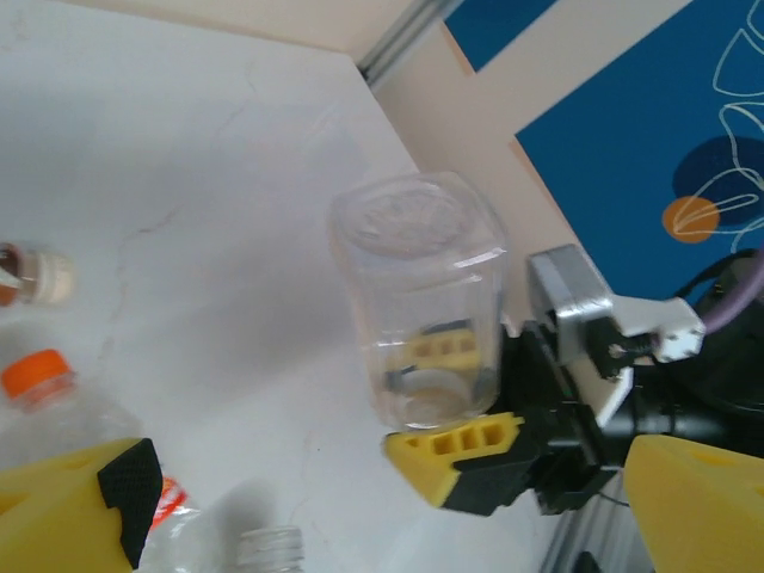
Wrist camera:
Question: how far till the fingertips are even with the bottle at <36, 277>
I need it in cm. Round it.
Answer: 18

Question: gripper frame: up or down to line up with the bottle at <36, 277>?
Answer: down

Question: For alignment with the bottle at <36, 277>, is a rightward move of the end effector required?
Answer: No.

